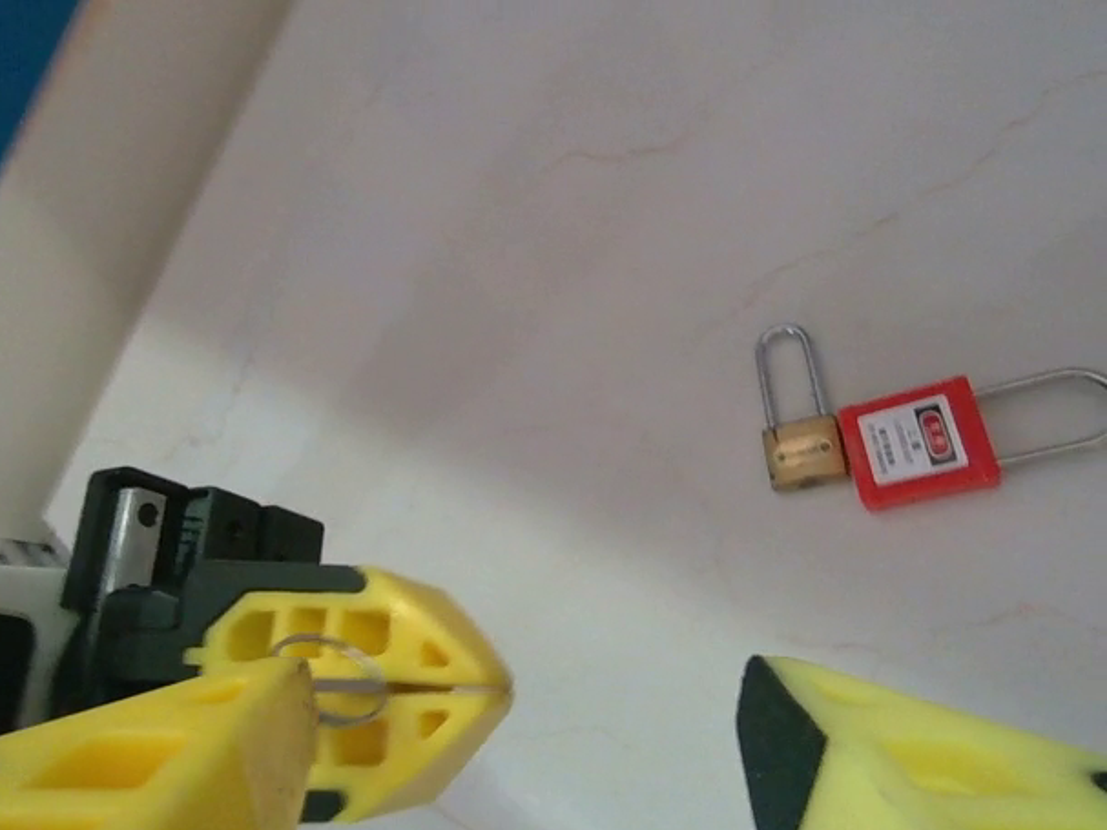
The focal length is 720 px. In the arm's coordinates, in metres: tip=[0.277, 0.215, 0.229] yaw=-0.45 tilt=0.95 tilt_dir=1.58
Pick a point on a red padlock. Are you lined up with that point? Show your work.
Red padlock: pixel (918, 446)
Spot straight below the gripper: (831, 700)
Gap right in the image ≈ 0.044 m
Gap up in the image ≈ 0.086 m
Image right, in the arm's axes = (cos(yaw), sin(yaw)) = (cos(-0.45), sin(-0.45)) = (0.900, -0.435)
Image up, in the arm's axes = (-sin(yaw), cos(yaw)) = (0.435, 0.900)
Move = gap right × image right + gap up × image up = 0.044 × (0.900, -0.435) + 0.086 × (0.435, 0.900) = (0.077, 0.058) m
Goal = tip + move = (0.277, 0.215) + (0.077, 0.058) = (0.354, 0.273) m
Length of the move = √(0.077² + 0.058²) = 0.096 m
Lined up (within 0.02 m)? 0.096 ≥ 0.02, so no
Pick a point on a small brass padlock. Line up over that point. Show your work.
Small brass padlock: pixel (805, 447)
Spot straight below the gripper: (831, 700)
Gap right in the image ≈ 0.004 m
Gap up in the image ≈ 0.095 m
Image right, in the arm's axes = (cos(yaw), sin(yaw)) = (cos(-0.45), sin(-0.45)) = (0.900, -0.435)
Image up, in the arm's axes = (-sin(yaw), cos(yaw)) = (0.435, 0.900)
Move = gap right × image right + gap up × image up = 0.004 × (0.900, -0.435) + 0.095 × (0.435, 0.900) = (0.045, 0.084) m
Goal = tip + move = (0.277, 0.215) + (0.045, 0.084) = (0.322, 0.299) m
Length of the move = √(0.045² + 0.084²) = 0.095 m
Lined up before the move (within 0.02 m)? 0.095 ≥ 0.02, so no
